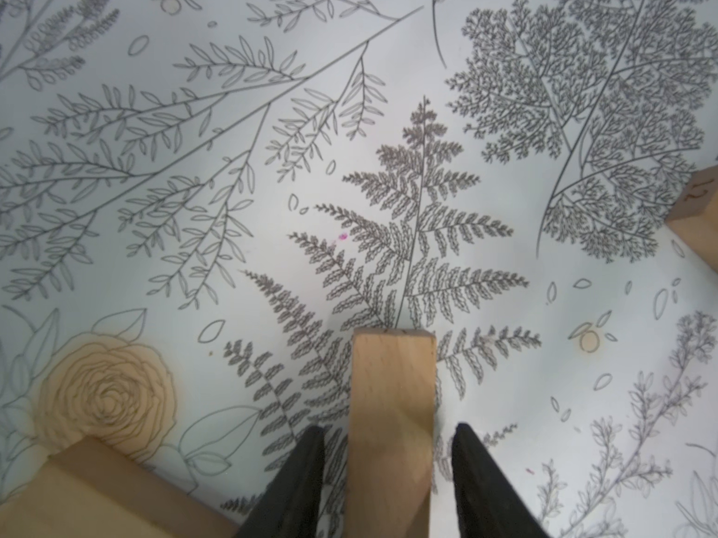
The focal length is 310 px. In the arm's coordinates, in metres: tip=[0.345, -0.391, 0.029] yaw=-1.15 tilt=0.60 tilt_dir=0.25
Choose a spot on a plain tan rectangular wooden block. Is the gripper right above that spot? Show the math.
Plain tan rectangular wooden block: at (393, 357)
Where the gripper would land: (383, 439)
Gap right in the image ≈ 0.002 m
Gap up in the image ≈ 0.023 m
Image right, in the arm's axes = (cos(yaw), sin(yaw)) = (cos(-1.15), sin(-1.15)) = (0.408, -0.913)
Image up, in the arm's axes = (-sin(yaw), cos(yaw)) = (0.913, 0.408)
Move = gap right × image right + gap up × image up = 0.002 × (0.408, -0.913) + 0.023 × (0.913, 0.408) = (0.022, 0.008) m
Goal = tip + move = (0.345, -0.391) + (0.022, 0.008) = (0.367, -0.383) m
Distance to move = √(0.022² + 0.008²) = 0.023 m
Lined up (within 0.02 m)? 0.023 ≥ 0.02, so no
